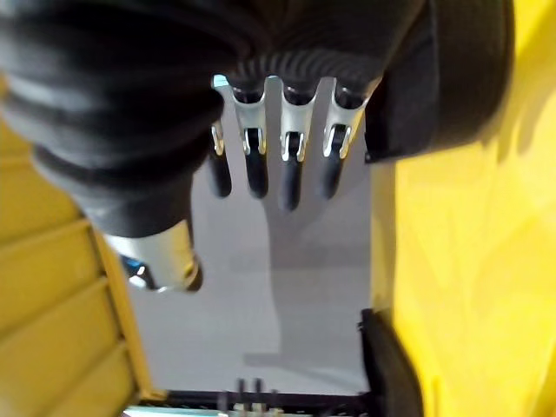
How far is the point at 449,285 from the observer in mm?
260

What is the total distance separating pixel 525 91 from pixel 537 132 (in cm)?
2.7

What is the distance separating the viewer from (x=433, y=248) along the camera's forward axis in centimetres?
29.4

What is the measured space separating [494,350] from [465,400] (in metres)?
0.073

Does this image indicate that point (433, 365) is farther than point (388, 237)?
No

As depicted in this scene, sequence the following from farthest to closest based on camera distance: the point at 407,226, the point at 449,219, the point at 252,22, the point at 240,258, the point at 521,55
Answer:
the point at 240,258 → the point at 407,226 → the point at 449,219 → the point at 521,55 → the point at 252,22

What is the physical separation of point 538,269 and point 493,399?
0.369 feet

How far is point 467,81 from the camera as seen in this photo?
0.186 m

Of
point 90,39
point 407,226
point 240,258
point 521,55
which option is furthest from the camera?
point 240,258

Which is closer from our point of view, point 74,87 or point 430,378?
point 74,87

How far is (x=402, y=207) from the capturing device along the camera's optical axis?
0.378 m

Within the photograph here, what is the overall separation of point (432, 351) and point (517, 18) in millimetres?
302

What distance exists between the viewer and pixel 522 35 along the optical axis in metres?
0.156

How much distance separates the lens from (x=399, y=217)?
1.287 feet

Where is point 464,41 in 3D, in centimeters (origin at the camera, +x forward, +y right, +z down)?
(17.9, 13.0, -11.8)

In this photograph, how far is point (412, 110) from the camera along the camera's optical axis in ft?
0.937

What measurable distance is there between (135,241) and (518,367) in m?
0.245

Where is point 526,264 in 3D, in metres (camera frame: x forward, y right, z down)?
(0.168, 0.160, 0.026)

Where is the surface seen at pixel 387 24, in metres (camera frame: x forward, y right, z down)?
(0.066, 0.030, -0.048)

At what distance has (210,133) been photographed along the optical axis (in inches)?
2.59

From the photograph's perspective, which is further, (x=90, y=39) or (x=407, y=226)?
(x=407, y=226)

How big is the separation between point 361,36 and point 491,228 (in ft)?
0.638

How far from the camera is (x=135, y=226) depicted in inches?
2.78
